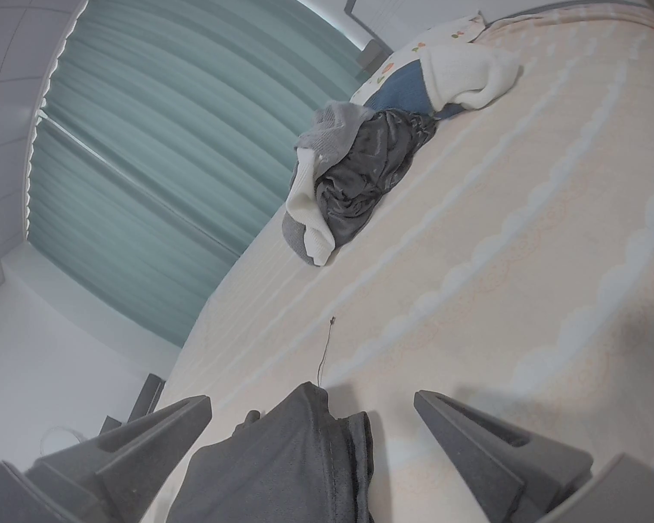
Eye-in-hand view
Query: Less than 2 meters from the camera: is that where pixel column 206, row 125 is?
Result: Yes.
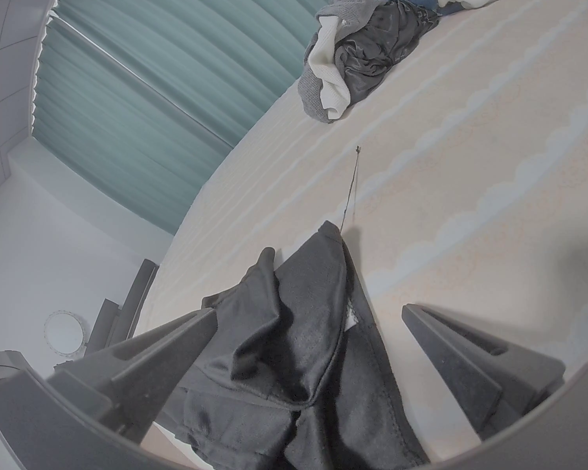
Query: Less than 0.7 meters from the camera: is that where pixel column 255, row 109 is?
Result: No.
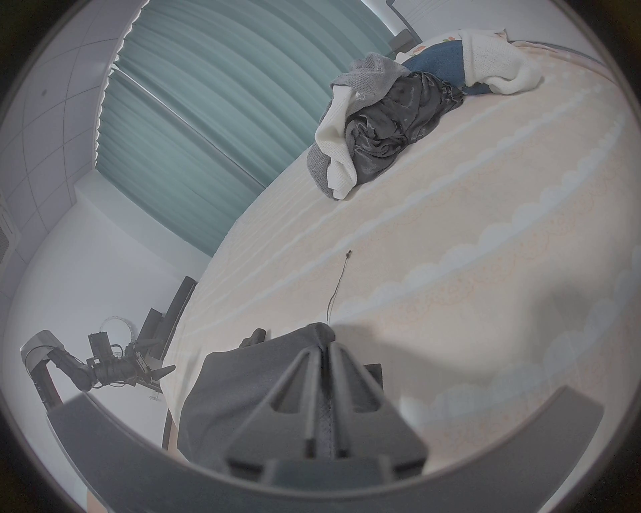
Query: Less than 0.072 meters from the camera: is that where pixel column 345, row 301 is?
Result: No.
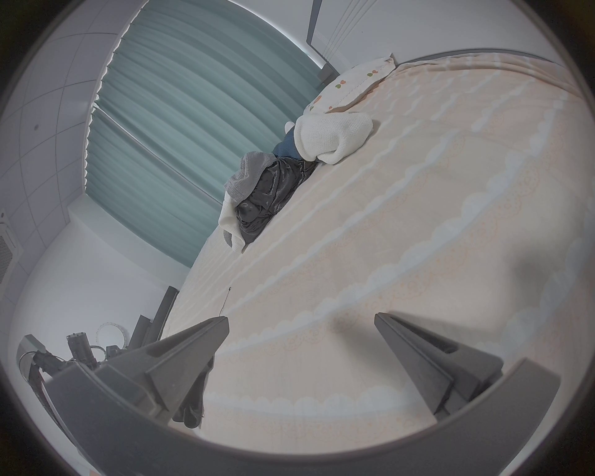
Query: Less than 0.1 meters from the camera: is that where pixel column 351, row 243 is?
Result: No.
